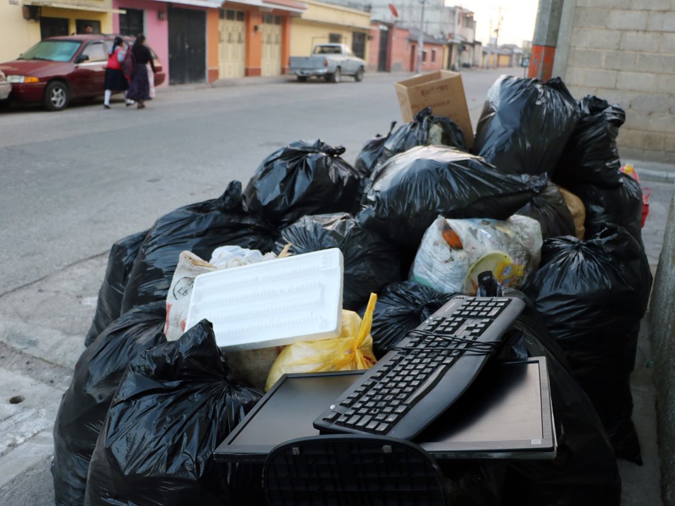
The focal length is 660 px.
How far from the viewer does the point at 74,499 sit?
1992 mm

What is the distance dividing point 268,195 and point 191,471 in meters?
1.72

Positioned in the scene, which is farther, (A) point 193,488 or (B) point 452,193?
(B) point 452,193

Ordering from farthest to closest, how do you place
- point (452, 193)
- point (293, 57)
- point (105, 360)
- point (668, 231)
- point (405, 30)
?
1. point (405, 30)
2. point (293, 57)
3. point (668, 231)
4. point (452, 193)
5. point (105, 360)

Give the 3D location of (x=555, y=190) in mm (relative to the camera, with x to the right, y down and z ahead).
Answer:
(1026, -296, 3100)

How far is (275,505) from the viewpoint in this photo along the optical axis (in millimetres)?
1147

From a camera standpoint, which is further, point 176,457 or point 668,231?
point 668,231

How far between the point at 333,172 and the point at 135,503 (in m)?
1.89

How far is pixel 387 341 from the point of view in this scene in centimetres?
214

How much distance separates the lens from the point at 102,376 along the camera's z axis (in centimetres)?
198

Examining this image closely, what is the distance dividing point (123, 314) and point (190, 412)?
1.02 m

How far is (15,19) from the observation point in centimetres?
1447

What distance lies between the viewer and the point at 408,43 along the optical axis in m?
41.7

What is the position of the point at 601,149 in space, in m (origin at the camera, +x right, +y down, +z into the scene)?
(1.39, -0.55, 3.48)

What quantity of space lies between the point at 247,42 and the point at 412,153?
22.4 m

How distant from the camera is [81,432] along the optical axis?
1.96 meters

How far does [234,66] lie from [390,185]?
860 inches

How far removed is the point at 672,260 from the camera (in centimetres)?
303

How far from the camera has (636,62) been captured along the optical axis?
7.59m

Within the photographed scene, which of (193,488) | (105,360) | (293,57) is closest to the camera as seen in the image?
(193,488)

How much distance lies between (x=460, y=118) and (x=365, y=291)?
2012 millimetres

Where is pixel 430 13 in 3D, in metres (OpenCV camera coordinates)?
(8.76, -22.55, 61.97)

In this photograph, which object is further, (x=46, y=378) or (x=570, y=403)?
(x=46, y=378)
